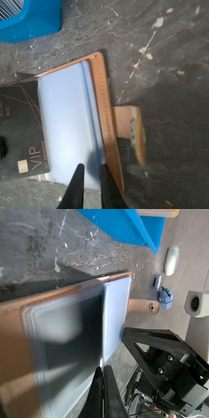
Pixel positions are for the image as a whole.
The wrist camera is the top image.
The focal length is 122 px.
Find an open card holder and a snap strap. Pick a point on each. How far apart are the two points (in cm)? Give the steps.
Open card holder: pixel (107, 107), depth: about 9.5 cm
Snap strap: pixel (124, 121), depth: about 9.3 cm
Difference across the image: about 1.6 cm
Depth difference = 9.5 - 9.3 = 0.2 cm
Distance = sqrt(difference across the image^2 + depth difference^2) = sqrt(1.6^2 + 0.2^2) = 1.6 cm
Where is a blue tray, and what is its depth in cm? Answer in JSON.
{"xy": [39, 21], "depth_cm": 9.3}
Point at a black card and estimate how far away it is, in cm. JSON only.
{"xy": [14, 126], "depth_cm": 12.1}
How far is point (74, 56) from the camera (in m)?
0.110
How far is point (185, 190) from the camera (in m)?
0.078
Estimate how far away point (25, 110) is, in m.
0.122
